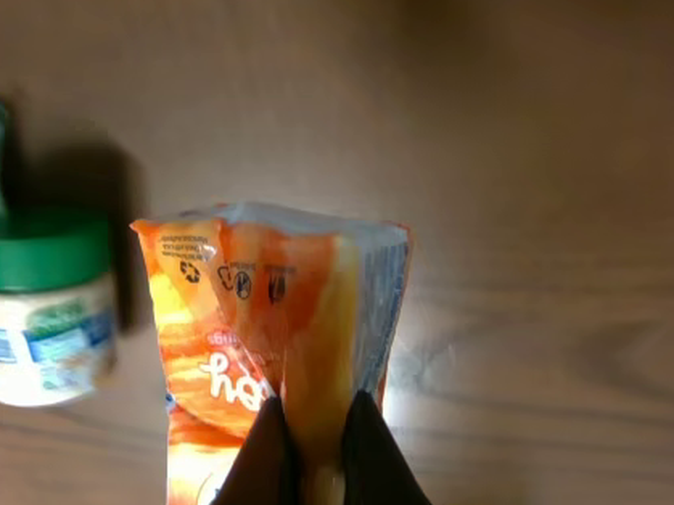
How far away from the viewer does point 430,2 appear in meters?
0.229

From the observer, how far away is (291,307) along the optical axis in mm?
81

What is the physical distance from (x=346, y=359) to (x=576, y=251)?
210 mm

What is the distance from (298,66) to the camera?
0.792 ft

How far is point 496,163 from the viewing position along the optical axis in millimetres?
248

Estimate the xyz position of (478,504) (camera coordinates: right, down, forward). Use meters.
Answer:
(0.082, 0.146, 0.306)

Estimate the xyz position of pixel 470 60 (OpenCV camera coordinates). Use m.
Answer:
(0.059, -0.086, 0.236)

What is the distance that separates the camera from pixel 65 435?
0.318m

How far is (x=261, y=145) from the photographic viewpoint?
254 mm

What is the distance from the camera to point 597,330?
0.269 m

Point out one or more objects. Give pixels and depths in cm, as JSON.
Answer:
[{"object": "packet", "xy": [258, 325], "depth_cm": 9.0}]

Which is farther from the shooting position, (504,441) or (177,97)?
(504,441)

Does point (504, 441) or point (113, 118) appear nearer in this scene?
point (113, 118)

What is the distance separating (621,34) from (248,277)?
0.716 ft

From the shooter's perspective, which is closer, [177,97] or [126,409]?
[177,97]

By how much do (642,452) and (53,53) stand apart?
0.368m

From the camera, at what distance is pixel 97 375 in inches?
9.64

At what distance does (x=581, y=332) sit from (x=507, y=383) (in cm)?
4.6
